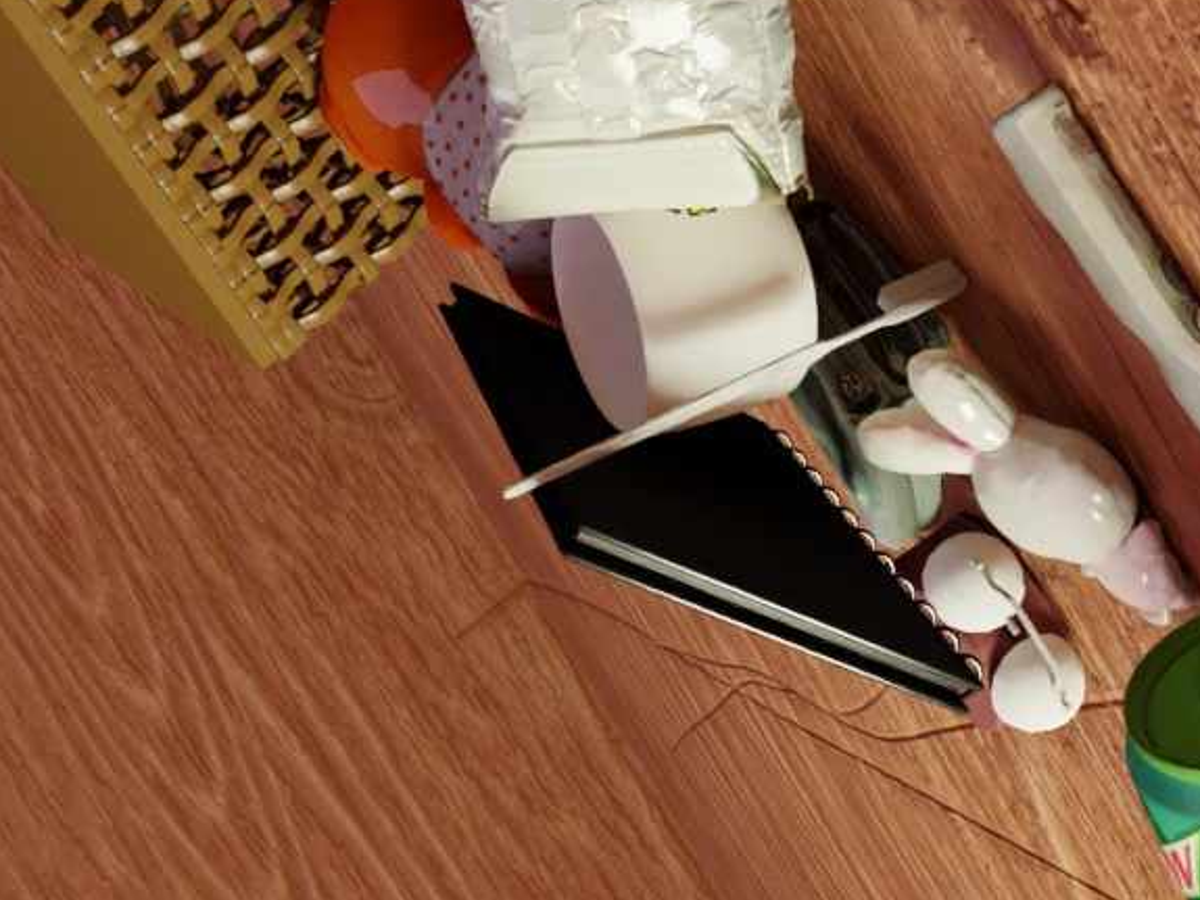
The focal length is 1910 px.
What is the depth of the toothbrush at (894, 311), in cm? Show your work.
Edges: (522, 498), (962, 270)
Physical size across the view ≈ 16.4 cm
Size in pixels = √((962 − 522)² + (498 − 270)²) = 496 px
Distance = focal length × physical size ÷ size in pixels = 1910 × 16.4 ÷ 496 = 63.2 cm
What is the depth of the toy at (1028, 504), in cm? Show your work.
Edges: (878, 410), (1199, 605)
Physical size across the view ≈ 12.7 cm
Size in pixels = √((1199 − 878)² + (605 − 410)²) = 376 px
Distance = focal length × physical size ÷ size in pixels = 1910 × 12.7 ÷ 376 = 64.5 cm
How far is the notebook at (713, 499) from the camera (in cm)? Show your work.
Edges: (454, 287), (984, 687)
Physical size across the view ≈ 24.9 cm
Size in pixels = √((984 − 454)² + (687 − 287)²) = 664 px
Distance = focal length × physical size ÷ size in pixels = 1910 × 24.9 ÷ 664 = 71.6 cm
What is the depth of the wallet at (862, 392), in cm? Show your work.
Edges: (811, 197), (904, 547)
Physical size across the view ≈ 14.3 cm
Size in pixels = √((904 − 811)² + (547 − 197)²) = 362 px
Distance = focal length × physical size ÷ size in pixels = 1910 × 14.3 ÷ 362 = 75.5 cm
